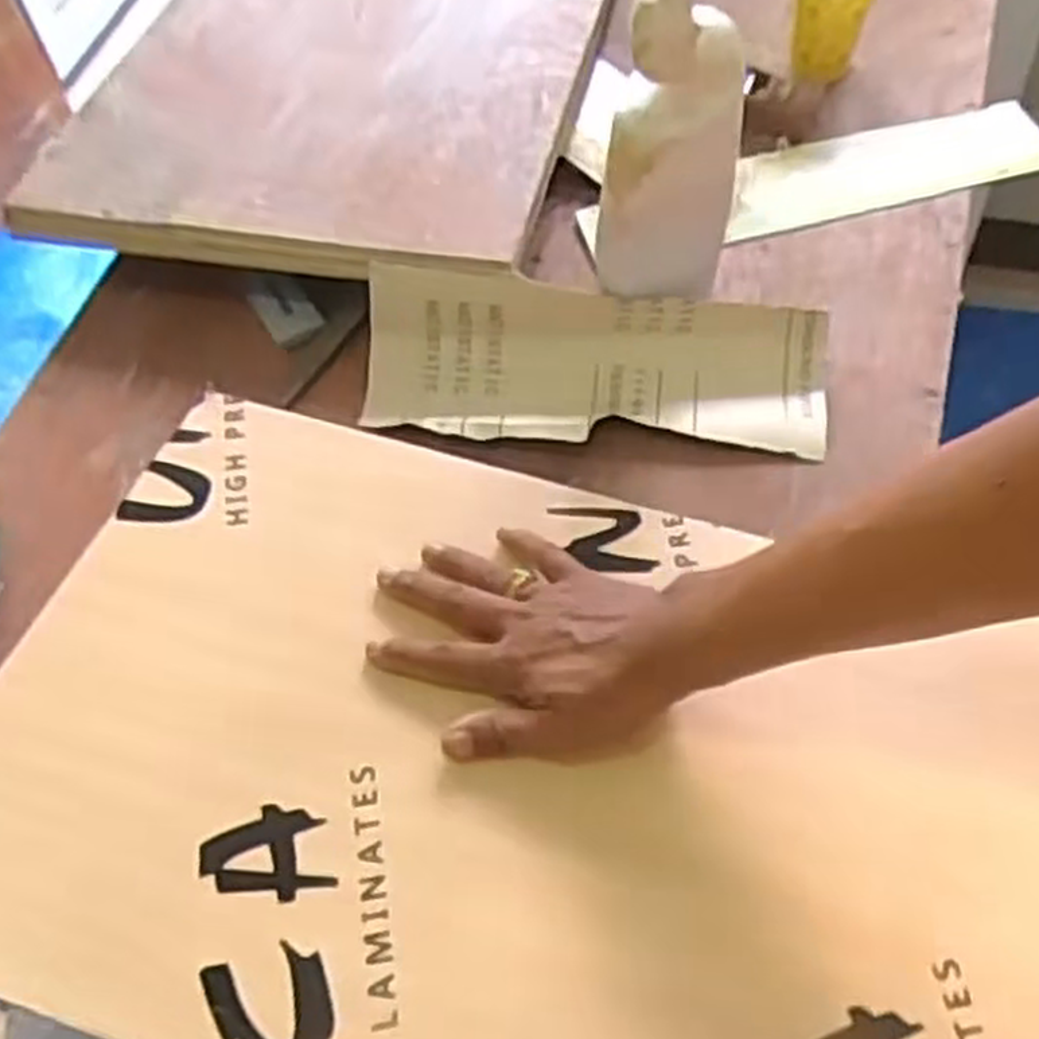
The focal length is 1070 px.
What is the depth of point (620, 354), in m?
0.69
